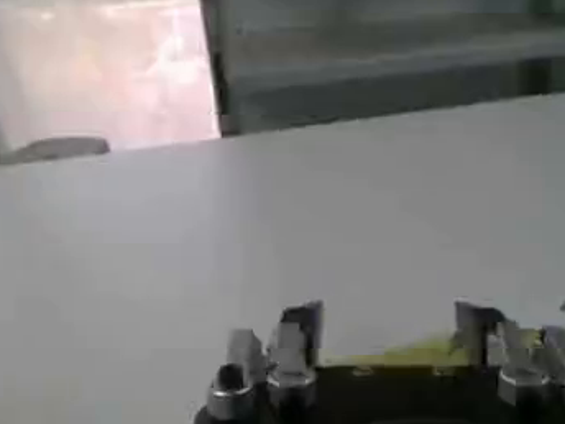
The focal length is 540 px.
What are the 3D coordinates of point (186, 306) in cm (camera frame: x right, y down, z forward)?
(-5.8, 5.8, 35.0)

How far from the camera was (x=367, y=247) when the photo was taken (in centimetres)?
38.3

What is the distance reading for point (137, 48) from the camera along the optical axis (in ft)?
5.265

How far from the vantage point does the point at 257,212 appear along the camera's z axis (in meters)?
0.450

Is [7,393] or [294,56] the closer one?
[7,393]

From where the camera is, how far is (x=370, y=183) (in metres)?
0.474

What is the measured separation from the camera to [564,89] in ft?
4.869

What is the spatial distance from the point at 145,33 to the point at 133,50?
0.195 feet

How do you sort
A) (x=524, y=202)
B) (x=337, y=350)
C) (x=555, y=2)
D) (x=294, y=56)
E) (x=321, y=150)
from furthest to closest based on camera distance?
1. (x=555, y=2)
2. (x=294, y=56)
3. (x=321, y=150)
4. (x=524, y=202)
5. (x=337, y=350)

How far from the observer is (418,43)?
1.215 metres

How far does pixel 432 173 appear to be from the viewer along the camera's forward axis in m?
0.477

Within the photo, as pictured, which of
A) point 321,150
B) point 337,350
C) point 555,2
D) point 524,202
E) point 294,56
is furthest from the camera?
point 555,2

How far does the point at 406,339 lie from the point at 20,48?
1613 mm

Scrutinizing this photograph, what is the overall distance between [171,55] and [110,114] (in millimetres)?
260

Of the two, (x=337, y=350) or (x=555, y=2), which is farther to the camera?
(x=555, y=2)

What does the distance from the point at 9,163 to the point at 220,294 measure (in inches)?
52.88

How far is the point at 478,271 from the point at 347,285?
86mm

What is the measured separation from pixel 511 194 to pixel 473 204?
0.037 meters

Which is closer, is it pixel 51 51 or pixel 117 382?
pixel 117 382

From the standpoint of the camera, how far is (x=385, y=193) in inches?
17.90

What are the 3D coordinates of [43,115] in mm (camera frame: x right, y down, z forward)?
(-692, -285, 1689)

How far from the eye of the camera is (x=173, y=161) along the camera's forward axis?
0.561 metres

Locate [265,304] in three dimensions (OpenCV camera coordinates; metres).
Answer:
(-0.009, 0.057, 0.342)
